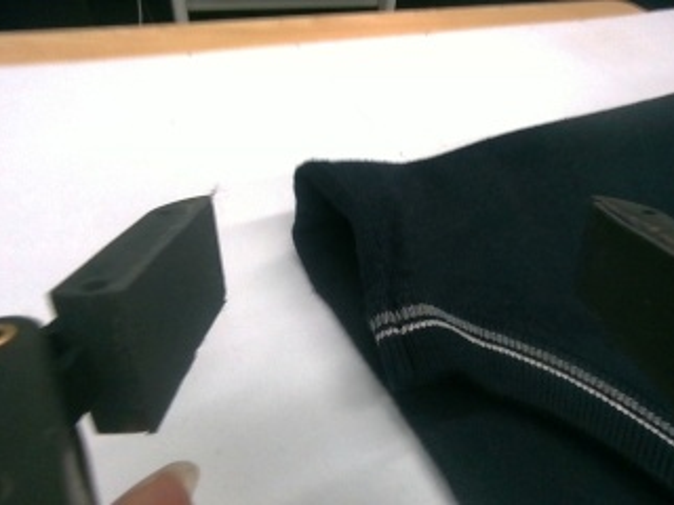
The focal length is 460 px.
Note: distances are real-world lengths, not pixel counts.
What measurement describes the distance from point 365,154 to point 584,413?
170mm

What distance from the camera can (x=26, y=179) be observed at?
0.22 meters

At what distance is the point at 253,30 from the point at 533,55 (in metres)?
0.24

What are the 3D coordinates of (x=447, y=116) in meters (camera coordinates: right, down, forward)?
(0.073, -0.090, 0.297)

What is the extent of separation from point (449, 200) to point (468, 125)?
0.10 metres

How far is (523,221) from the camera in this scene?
217 millimetres

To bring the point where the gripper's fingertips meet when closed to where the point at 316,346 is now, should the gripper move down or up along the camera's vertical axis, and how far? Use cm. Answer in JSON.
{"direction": "down", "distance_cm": 3.9}

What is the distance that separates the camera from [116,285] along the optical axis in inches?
2.68

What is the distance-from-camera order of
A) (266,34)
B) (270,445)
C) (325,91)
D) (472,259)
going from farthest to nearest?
(266,34) > (325,91) > (472,259) > (270,445)

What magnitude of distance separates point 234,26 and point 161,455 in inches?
14.76

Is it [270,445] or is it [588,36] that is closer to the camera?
[270,445]

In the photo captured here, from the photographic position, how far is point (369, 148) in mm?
263

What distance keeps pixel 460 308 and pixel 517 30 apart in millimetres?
369

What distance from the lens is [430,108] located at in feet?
0.99

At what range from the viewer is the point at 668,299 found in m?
0.07

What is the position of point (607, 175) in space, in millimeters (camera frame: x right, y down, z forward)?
(155, -44, 249)

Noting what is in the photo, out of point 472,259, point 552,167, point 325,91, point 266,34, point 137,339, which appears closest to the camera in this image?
point 137,339

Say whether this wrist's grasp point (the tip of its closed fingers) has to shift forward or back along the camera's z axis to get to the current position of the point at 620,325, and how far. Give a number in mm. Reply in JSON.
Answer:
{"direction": "back", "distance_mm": 21}

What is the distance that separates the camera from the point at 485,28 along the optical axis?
46.3 cm

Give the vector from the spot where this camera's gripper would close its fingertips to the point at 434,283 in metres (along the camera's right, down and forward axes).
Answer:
(0.025, 0.017, 0.074)

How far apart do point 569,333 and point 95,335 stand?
16.4cm

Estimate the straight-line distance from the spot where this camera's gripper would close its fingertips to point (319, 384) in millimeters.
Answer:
77

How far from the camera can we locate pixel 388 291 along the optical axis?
161 mm

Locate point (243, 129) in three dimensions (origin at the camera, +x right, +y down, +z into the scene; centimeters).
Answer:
(-5.2, -7.0, 26.4)

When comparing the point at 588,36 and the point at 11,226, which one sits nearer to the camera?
the point at 11,226

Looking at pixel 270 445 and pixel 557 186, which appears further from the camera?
pixel 557 186

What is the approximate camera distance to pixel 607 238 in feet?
0.29
